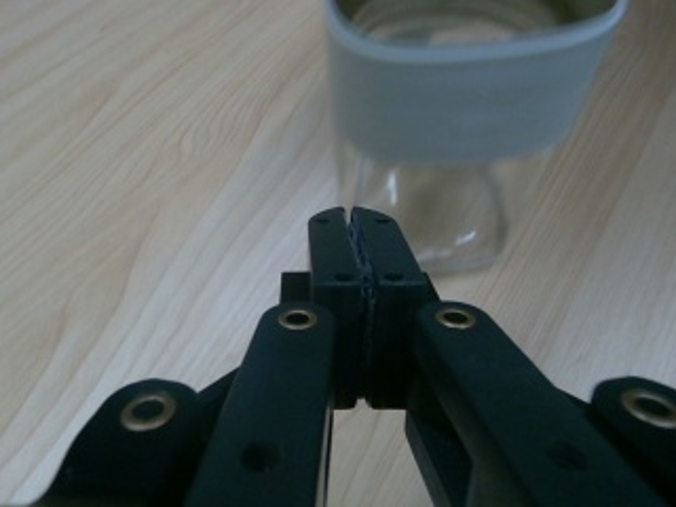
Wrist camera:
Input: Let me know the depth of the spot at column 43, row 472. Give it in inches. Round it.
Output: Looks like 6 inches.
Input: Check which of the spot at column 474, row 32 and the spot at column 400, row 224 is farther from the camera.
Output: That's the spot at column 474, row 32.
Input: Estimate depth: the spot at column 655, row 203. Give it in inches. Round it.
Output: I'd say 8 inches.
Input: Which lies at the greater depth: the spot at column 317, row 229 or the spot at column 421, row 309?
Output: The spot at column 317, row 229, it's more distant.
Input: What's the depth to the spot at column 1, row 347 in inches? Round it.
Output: Somewhere near 7 inches.
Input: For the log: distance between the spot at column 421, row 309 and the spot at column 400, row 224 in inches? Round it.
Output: Straight line: 5 inches.
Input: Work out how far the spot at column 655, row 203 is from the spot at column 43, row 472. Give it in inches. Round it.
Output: approx 10 inches
